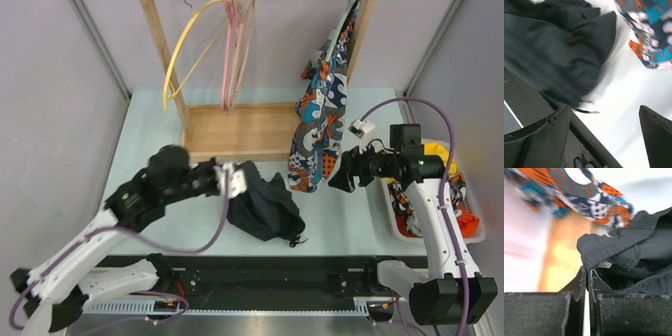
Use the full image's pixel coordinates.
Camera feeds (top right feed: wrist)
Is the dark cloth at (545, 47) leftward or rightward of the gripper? Left, judging by the image.
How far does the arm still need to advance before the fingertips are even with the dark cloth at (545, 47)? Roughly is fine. The dark cloth at (545, 47) is 16 cm ahead.
